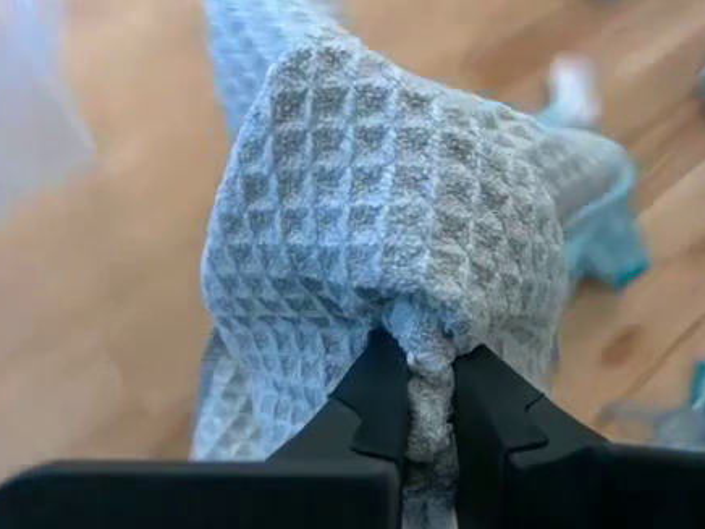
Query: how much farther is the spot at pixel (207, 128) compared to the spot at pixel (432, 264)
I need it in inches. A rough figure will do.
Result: by 9 inches
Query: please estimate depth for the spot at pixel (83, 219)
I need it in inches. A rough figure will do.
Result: Estimated at 12 inches.
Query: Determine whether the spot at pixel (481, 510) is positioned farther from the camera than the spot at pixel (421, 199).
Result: no
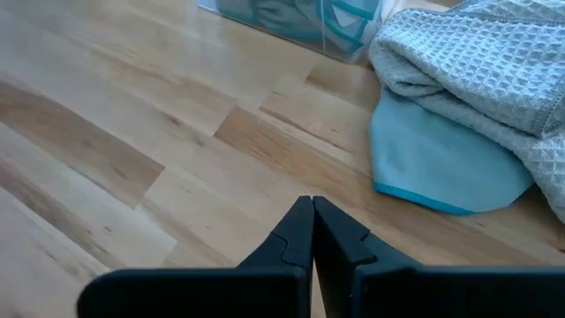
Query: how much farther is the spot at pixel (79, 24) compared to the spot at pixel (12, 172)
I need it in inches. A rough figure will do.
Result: by 3 inches
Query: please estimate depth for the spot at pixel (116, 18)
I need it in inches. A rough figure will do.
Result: Estimated at 13 inches.
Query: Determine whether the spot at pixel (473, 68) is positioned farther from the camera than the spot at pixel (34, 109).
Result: no
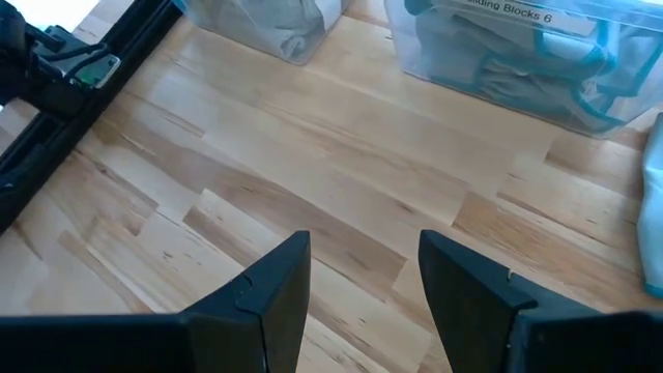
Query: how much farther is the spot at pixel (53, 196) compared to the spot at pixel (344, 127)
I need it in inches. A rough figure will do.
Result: by 3 inches
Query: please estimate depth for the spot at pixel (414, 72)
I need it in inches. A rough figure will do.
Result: Estimated at 14 inches.
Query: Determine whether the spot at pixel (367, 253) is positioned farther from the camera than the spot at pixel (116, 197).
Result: no
